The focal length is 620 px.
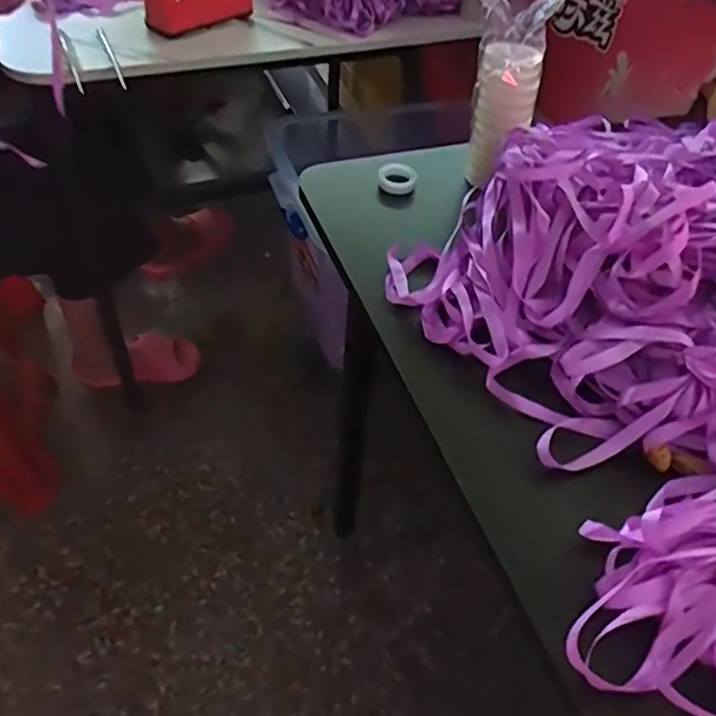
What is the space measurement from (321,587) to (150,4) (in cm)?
96.3

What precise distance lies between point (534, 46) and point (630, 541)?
15.50 inches

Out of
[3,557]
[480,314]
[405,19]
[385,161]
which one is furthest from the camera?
[3,557]

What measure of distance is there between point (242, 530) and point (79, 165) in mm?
706

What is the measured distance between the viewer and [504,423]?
0.43 m

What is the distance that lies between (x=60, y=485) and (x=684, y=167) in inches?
45.05

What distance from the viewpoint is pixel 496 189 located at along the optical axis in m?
0.50

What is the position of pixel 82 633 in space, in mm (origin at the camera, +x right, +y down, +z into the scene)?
(-462, 462, 1059)

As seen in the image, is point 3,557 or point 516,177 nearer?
point 516,177

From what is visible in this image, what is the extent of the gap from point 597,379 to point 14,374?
1355mm

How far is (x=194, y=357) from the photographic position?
4.714ft

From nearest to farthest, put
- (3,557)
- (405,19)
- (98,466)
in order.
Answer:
(405,19), (3,557), (98,466)

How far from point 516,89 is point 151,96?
0.62m

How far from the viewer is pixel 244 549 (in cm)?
115.1

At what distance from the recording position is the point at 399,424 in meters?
1.19

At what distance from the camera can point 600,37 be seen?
0.94 meters

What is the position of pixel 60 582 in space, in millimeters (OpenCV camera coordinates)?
(-525, 397, 1114)

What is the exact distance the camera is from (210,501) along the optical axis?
121.7cm

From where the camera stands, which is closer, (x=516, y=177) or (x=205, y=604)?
(x=516, y=177)

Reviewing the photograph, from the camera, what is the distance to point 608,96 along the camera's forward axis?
0.94 meters

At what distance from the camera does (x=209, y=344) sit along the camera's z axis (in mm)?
1429

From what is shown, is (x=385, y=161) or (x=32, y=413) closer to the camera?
(x=385, y=161)

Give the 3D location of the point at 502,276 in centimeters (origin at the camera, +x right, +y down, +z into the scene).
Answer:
(10.9, -6.1, 46.3)
